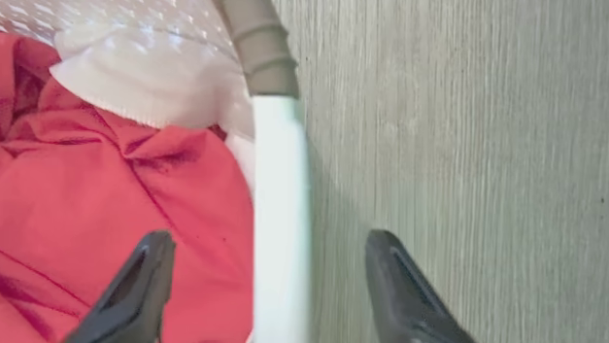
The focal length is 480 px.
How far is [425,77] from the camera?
0.239 m

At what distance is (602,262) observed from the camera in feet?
0.749

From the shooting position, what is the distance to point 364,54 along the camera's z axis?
243mm

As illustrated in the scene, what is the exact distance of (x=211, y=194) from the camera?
0.703ft

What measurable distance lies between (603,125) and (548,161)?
28mm

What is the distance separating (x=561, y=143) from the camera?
0.753 feet

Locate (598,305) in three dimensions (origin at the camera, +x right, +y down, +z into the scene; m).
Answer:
(0.134, 0.061, 0.229)

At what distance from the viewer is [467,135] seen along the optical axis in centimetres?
23.6

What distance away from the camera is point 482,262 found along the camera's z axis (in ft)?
0.780

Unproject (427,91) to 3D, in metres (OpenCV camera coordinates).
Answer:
(0.060, -0.039, 0.239)

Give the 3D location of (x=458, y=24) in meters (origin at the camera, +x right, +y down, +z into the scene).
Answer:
(0.074, -0.071, 0.235)

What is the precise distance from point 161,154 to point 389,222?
4.59 inches

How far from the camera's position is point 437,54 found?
237 millimetres

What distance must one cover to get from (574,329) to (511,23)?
0.145 meters

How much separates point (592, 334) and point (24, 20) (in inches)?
11.95

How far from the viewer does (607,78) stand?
22.5cm

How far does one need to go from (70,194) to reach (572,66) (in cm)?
23.8

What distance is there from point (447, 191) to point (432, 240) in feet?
0.082
